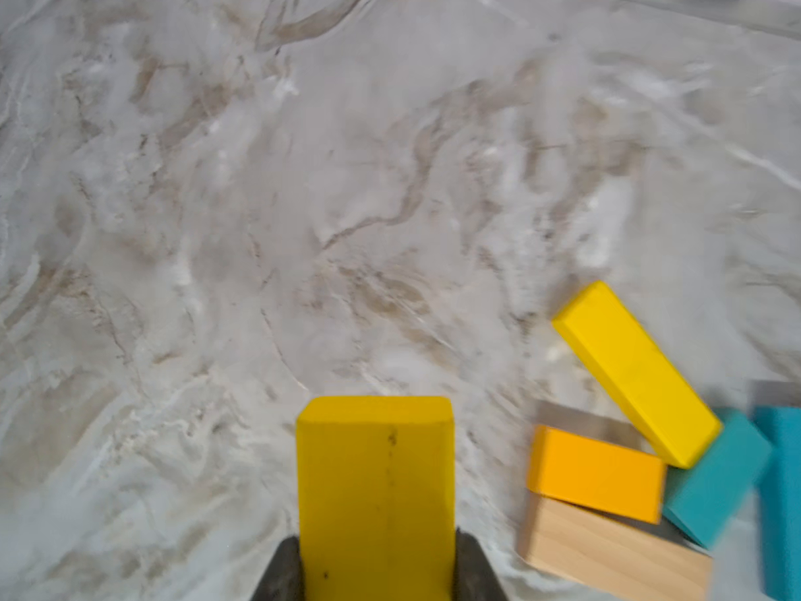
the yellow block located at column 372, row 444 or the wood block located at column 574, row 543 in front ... The yellow block.
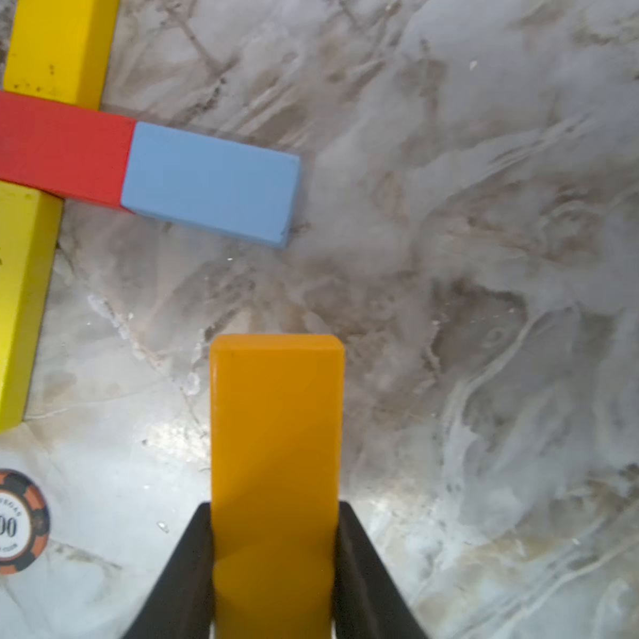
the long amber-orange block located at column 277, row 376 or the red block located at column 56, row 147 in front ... The long amber-orange block.
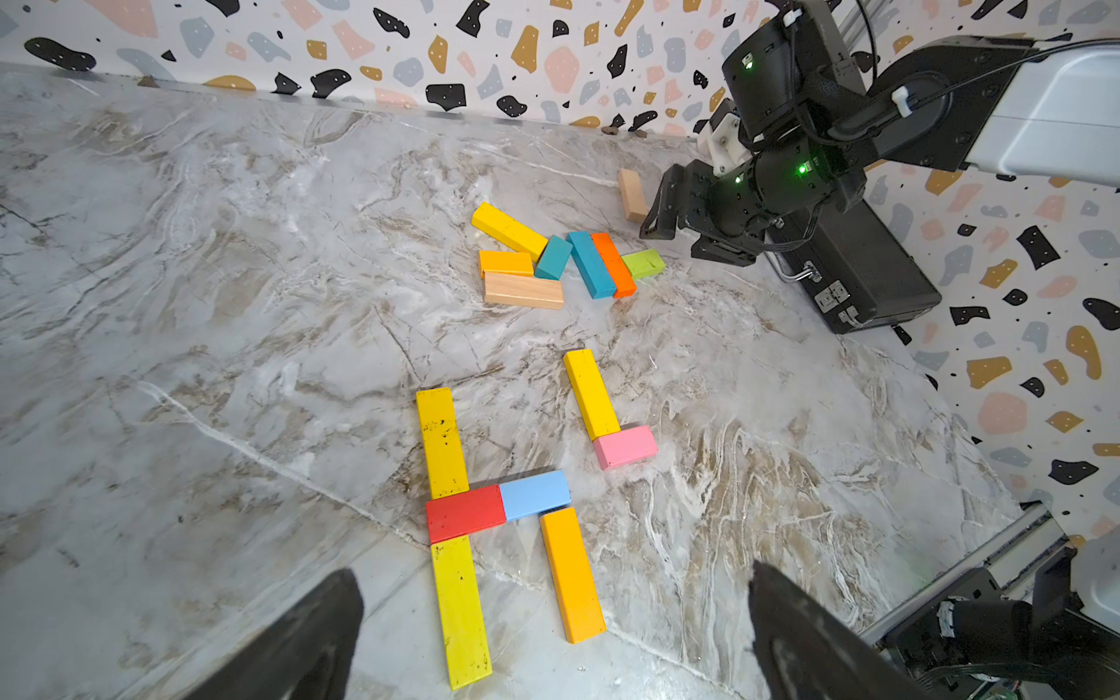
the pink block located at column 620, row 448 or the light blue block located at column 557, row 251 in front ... The pink block.
